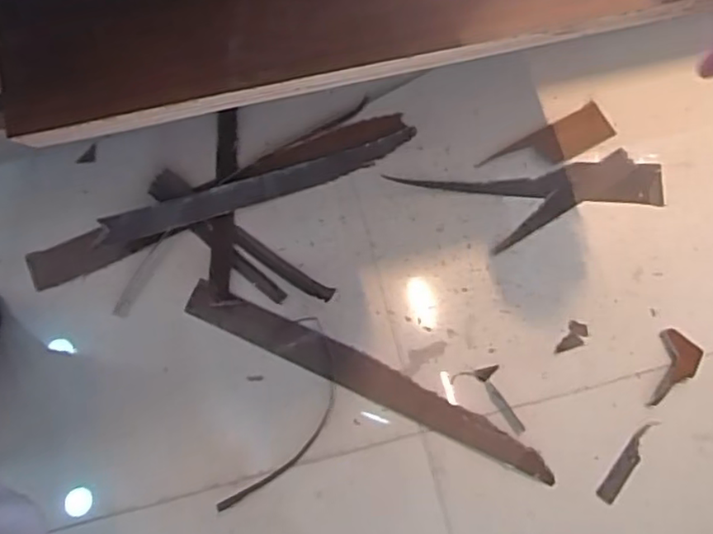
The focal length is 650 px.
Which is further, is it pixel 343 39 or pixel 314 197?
pixel 314 197

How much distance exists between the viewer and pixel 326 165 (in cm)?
73.2

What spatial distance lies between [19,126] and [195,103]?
0.101 metres

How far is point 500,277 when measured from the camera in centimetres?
70.8

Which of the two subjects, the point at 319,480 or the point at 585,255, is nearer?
the point at 319,480

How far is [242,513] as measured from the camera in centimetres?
63.3

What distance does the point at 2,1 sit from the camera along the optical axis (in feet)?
1.319

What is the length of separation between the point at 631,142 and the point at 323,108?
355 mm

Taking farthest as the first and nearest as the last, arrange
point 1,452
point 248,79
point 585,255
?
point 585,255 > point 1,452 > point 248,79

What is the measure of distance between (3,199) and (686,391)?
2.497 ft

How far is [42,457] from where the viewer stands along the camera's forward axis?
64.7cm

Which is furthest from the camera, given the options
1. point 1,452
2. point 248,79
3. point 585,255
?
point 585,255

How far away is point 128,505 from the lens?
62.2cm

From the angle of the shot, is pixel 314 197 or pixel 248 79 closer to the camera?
pixel 248 79

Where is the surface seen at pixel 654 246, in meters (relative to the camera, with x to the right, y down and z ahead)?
(0.328, -0.022, 0.717)

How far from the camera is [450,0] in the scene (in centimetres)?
40.5

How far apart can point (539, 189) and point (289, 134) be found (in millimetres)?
287

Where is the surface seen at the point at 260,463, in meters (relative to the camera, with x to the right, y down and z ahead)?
(-0.096, 0.196, 0.651)

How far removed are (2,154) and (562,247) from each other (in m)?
0.638

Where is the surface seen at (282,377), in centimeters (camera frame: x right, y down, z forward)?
(-7.6, 11.4, 67.3)

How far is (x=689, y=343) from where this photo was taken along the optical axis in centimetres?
68.6

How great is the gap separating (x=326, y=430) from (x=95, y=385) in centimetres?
24.2

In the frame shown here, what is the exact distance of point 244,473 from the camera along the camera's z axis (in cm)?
64.8
